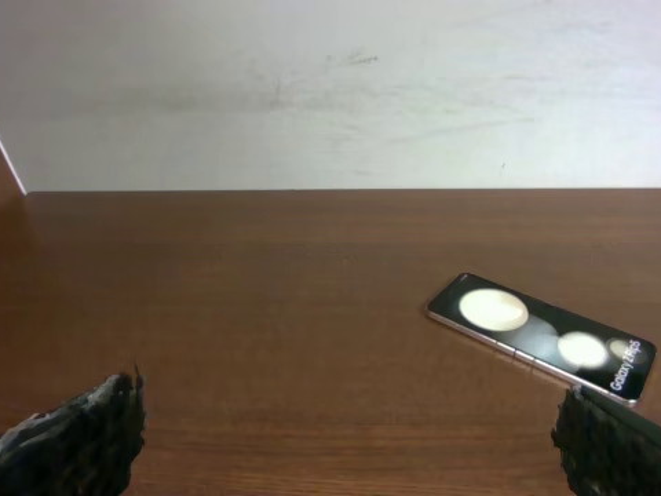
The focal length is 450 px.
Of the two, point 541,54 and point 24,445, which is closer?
point 24,445

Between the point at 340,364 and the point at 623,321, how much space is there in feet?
0.792

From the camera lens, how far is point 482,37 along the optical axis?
0.515 meters

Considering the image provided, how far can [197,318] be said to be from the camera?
1.355 ft

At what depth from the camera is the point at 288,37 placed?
54.7 cm

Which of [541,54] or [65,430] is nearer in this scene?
[65,430]

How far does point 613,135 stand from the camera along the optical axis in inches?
21.51

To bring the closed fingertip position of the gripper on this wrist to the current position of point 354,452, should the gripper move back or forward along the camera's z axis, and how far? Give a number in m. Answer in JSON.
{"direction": "forward", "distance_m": 0.187}

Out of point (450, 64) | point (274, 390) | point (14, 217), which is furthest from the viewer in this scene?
point (14, 217)

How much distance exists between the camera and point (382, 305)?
40.9 cm

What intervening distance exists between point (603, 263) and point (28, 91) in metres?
0.751

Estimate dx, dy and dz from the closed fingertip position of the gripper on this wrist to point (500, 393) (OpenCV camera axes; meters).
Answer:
(0.116, 0.070, 0.215)

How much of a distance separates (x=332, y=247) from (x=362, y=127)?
184 millimetres

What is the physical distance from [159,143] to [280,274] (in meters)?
0.311

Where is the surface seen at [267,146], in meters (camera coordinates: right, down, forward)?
(-0.085, -0.139, 0.621)

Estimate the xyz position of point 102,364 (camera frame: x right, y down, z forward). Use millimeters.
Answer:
(-183, 94, 371)

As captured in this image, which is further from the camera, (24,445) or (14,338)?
(14,338)

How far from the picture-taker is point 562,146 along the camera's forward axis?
0.564 m

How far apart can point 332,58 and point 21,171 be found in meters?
0.503

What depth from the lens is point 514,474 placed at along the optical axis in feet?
0.848

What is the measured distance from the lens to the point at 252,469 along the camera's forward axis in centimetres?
27.8

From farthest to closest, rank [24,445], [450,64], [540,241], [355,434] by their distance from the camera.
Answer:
[450,64], [540,241], [355,434], [24,445]

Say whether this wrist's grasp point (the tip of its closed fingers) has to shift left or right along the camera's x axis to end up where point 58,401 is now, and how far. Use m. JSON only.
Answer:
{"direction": "left", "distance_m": 0.205}

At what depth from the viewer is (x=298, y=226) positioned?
0.555 meters

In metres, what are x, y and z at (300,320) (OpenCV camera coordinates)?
(-0.026, 0.064, 0.401)

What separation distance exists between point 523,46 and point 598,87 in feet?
0.352

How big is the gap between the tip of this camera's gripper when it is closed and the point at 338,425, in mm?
223
